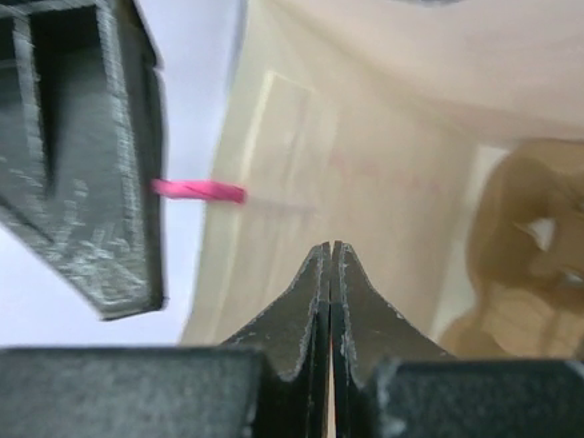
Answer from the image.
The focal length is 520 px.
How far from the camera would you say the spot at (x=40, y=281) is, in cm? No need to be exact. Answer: Around 64 centimetres.
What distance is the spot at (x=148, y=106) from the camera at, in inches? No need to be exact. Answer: Around 6 inches.
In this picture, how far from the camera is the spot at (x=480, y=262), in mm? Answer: Around 338 millimetres.
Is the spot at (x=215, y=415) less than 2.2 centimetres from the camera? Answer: No.
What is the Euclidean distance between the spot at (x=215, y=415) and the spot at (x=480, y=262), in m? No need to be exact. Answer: Around 0.33 metres.
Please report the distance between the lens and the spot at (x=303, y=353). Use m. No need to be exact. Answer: Around 0.08 metres.
